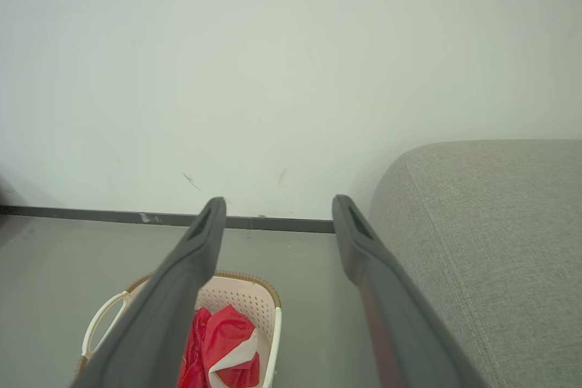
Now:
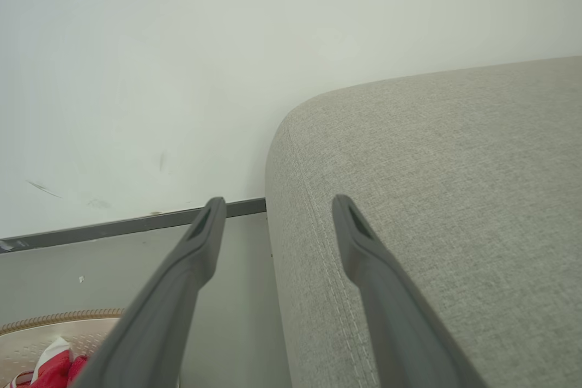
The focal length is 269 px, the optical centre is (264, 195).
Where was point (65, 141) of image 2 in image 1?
[219, 150]
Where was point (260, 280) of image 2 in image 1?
[344, 289]
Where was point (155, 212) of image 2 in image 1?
[262, 215]
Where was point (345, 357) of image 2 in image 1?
[452, 306]
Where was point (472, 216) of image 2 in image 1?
[550, 237]
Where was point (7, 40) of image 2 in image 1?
[210, 78]
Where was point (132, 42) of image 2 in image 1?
[292, 89]
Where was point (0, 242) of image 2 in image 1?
[143, 214]
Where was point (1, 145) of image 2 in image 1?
[176, 145]
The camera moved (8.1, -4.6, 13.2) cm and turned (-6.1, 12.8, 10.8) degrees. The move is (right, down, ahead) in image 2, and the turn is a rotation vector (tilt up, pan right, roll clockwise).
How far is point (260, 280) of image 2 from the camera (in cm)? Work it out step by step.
In image 1: (344, 289)
Lens distortion: small
With the camera's turn undone = (344, 289) rotated by (6.1, -12.8, -10.8) degrees = (293, 245)
Parallax in y = 245 - 280 = -35 px
Pixels from centre = 245 - 195 = 50 px
Depth = (focal length * move down - pixels from centre * move ahead) / parallax = (269 * (-4.6) - 50 * 13.2) / (-35) = (-1237.4 - 660) / (-35) = -1897.4 / (-35) = 54.2 cm
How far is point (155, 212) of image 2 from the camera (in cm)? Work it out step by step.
In image 1: (262, 215)
Lens distortion: small
With the camera's turn undone = (262, 215) rotated by (6.1, -12.8, -10.8) degrees = (202, 192)
Parallax in x = 202 - 155 = 47 px
Pixels from centre = 202 - 264 = -62 px
Depth = (focal length * move right - pixels from centre * move ahead) / parallax = (269 * 8.1 - (-62) * 13.2) / 47 = (2178.9 - (-818.4)) / 47 = 2997.3 / 47 = 63.8 cm
